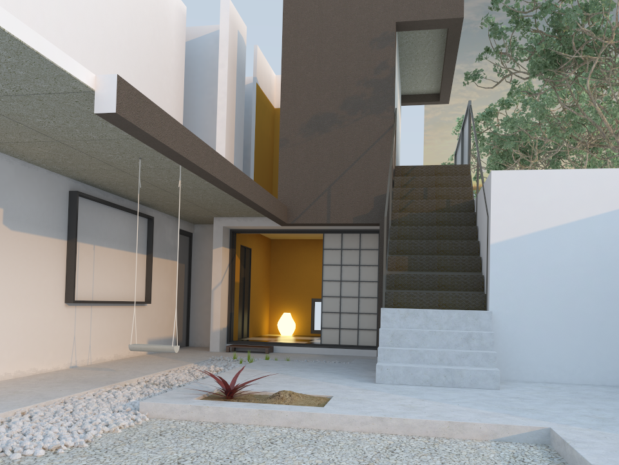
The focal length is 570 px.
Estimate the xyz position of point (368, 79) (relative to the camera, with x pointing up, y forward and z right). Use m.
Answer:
(2.29, 8.85, 0.89)

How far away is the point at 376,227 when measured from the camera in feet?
29.5

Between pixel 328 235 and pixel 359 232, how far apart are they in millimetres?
516

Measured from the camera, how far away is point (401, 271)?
22.8 feet

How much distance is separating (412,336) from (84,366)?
3.92m

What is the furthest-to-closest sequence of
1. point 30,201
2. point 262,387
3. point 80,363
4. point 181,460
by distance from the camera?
point 80,363
point 30,201
point 262,387
point 181,460

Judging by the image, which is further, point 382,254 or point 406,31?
point 406,31

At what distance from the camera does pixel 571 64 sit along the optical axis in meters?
8.27

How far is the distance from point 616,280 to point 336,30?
5503mm

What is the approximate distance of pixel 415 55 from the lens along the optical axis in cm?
1038

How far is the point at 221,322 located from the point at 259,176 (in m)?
3.49

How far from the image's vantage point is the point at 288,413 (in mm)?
3921

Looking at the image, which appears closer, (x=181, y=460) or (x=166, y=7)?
(x=181, y=460)

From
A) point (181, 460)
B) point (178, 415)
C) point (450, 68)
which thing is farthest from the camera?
point (450, 68)

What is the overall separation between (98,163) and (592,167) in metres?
11.5

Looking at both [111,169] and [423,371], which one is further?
[111,169]

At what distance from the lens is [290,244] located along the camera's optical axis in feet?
40.4

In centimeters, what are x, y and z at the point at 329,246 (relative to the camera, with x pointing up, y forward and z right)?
(-23, 942, 33)

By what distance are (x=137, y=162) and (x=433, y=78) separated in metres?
7.33

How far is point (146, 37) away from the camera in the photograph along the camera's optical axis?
28.1ft

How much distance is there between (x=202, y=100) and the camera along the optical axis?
10534mm

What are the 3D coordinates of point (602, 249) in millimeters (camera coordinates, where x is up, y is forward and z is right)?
(-177, 5935, 3044)

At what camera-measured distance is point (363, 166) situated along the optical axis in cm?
869
